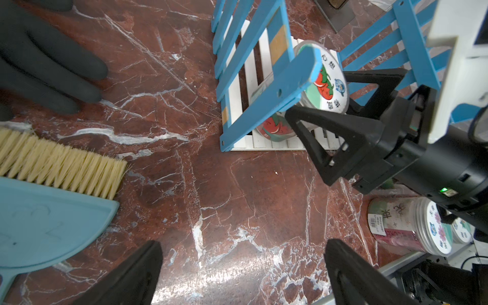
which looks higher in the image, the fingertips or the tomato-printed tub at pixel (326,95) the tomato-printed tub at pixel (326,95)
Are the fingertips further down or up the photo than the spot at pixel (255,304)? up
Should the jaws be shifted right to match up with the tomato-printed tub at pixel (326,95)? yep
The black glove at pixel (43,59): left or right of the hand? left
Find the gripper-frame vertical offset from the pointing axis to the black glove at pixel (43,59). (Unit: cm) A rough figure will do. 9 centimetres up
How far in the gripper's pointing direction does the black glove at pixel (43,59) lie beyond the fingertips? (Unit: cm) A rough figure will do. 12 centimetres
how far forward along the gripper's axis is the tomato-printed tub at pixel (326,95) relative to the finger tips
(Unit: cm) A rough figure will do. 11 centimetres
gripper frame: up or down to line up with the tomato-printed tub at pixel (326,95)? up
